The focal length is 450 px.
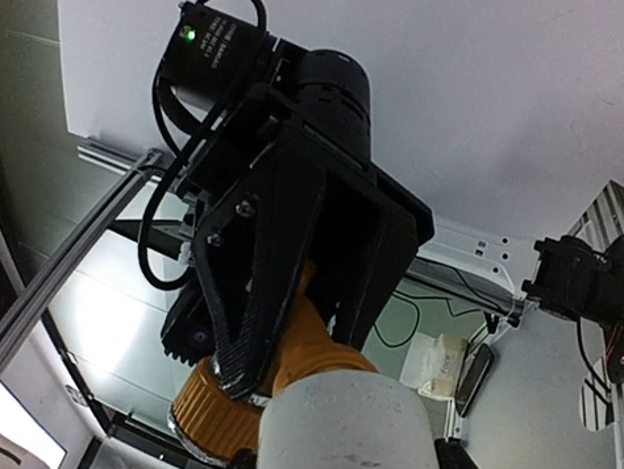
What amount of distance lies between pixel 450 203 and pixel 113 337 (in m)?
2.163

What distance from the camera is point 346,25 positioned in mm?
550

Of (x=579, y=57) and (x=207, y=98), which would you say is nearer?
(x=207, y=98)

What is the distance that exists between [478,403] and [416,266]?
0.304 metres

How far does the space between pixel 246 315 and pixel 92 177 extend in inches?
59.22

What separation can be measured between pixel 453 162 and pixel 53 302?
240.4 cm

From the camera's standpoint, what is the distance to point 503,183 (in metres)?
0.638

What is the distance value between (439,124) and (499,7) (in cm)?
18.9

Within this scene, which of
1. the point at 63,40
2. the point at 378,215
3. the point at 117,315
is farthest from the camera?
the point at 117,315

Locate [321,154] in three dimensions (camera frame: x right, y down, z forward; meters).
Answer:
(0.003, -0.029, 0.162)

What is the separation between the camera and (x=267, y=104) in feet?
0.525

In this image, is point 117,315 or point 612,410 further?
point 117,315

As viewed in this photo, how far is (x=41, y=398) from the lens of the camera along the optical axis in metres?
2.887

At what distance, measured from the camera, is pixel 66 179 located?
4.881 feet

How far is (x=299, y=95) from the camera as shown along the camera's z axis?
21.9 centimetres

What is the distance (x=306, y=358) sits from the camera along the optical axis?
121 mm

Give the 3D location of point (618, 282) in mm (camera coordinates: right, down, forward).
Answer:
(365, 57, 455)

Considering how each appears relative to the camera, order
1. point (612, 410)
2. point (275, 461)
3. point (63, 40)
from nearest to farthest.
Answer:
point (275, 461) < point (612, 410) < point (63, 40)

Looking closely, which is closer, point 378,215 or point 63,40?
point 378,215

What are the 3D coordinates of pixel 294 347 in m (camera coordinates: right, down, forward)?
(-0.005, 0.032, 0.128)

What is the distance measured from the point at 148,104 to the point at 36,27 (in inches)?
29.44

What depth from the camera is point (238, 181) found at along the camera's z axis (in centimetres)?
16.9

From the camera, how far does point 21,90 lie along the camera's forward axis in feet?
4.136
